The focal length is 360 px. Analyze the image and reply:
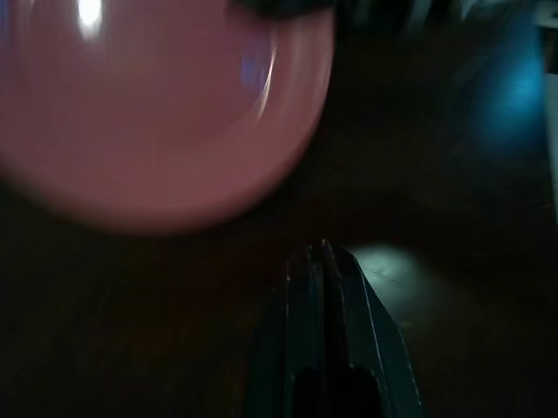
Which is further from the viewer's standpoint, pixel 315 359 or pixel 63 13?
pixel 63 13

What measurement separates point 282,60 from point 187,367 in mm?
193

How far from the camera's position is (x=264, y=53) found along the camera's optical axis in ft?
0.692

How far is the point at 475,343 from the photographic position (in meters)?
0.224

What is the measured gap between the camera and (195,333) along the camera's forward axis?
0.741 feet

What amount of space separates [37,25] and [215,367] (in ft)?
0.713

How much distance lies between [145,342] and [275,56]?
194mm

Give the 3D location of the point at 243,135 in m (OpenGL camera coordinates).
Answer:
(-0.024, 0.043, -0.209)

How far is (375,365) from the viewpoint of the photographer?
65mm

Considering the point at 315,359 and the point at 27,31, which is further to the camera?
the point at 27,31

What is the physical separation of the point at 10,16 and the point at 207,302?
0.646 ft

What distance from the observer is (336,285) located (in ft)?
0.268

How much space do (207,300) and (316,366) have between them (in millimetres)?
185

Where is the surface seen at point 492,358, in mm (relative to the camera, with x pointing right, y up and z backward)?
(129, -93, -219)

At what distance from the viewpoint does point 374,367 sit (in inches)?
2.53

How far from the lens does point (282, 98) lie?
0.208m

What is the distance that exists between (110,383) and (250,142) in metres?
0.165

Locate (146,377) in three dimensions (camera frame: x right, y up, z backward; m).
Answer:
(-0.082, -0.101, -0.210)

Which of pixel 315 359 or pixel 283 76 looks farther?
pixel 283 76

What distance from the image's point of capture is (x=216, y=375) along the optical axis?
0.691 ft

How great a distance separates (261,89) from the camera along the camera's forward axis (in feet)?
0.696
